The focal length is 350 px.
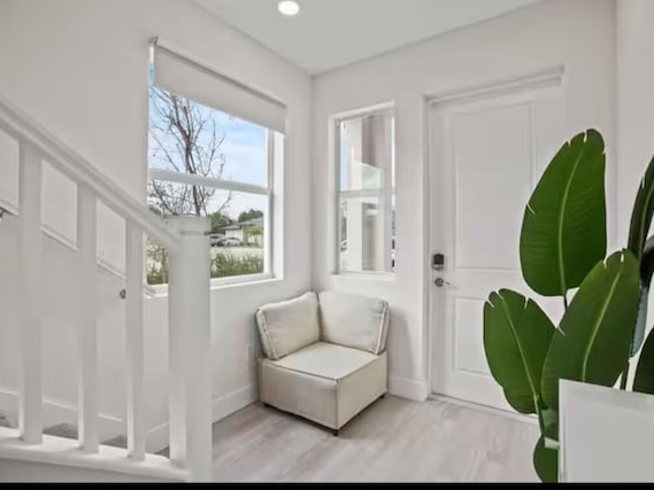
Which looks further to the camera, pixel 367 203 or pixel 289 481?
pixel 367 203

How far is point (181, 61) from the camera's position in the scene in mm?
2211

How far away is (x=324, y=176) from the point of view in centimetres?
320

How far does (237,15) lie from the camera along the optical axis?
7.88 ft

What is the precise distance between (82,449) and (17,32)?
1769 millimetres

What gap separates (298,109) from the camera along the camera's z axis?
312 centimetres

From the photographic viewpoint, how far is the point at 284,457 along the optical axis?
1987mm

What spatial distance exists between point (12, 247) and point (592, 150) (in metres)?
2.16

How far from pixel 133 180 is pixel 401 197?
74.2 inches

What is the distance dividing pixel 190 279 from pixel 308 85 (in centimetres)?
264

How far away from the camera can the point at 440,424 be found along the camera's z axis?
2339 millimetres

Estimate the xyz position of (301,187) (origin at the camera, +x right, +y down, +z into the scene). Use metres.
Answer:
(-0.23, -0.52, 3.16)

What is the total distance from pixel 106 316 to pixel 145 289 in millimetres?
244

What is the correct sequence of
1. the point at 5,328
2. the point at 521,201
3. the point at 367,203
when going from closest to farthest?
the point at 5,328 < the point at 521,201 < the point at 367,203

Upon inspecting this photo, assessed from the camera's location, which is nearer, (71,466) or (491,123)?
(71,466)

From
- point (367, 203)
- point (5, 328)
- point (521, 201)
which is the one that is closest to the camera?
point (5, 328)

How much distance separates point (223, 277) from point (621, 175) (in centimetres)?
262

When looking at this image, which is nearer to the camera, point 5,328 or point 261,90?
point 5,328

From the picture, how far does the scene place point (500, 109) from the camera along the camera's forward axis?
2.52 metres

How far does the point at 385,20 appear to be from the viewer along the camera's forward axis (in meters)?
2.43

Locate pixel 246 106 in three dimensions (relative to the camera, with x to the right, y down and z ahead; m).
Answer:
(-0.60, -1.05, 2.65)

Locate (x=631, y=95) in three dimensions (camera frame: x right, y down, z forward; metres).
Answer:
(1.50, -0.74, 1.68)

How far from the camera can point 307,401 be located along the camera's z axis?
230cm
